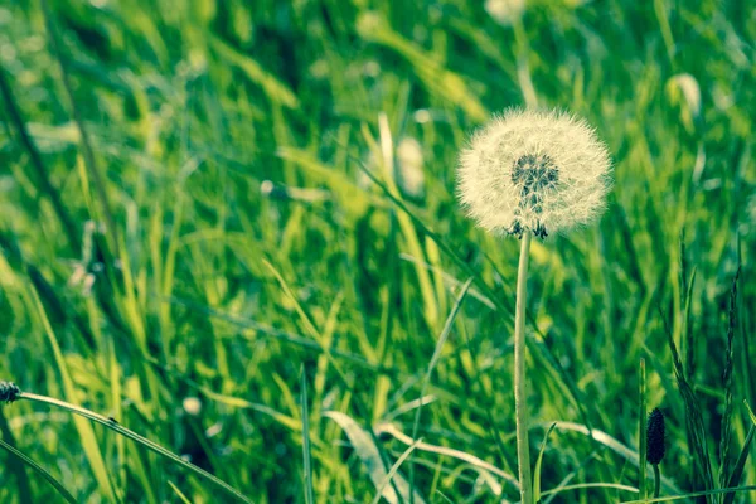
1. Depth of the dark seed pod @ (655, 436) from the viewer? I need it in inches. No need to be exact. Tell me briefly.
13 inches or so.
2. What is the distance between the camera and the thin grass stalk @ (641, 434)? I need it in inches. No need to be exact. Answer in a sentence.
The depth is 13 inches.
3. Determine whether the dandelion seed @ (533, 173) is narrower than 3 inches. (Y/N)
Y
